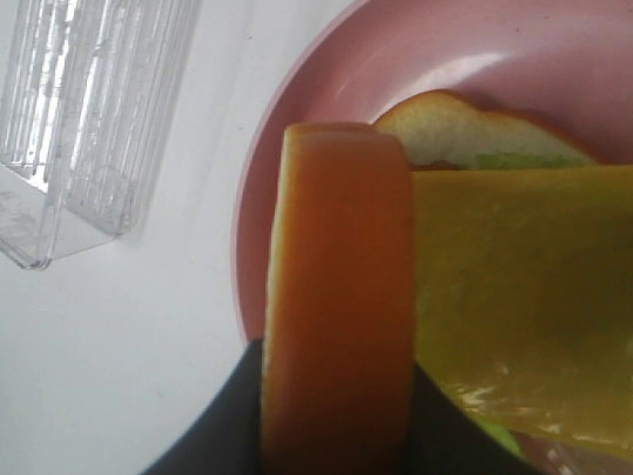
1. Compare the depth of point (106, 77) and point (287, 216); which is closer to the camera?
Point (287, 216)
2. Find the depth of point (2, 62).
345 mm
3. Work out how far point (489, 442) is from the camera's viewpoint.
80 mm
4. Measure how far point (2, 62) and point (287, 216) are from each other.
333 mm
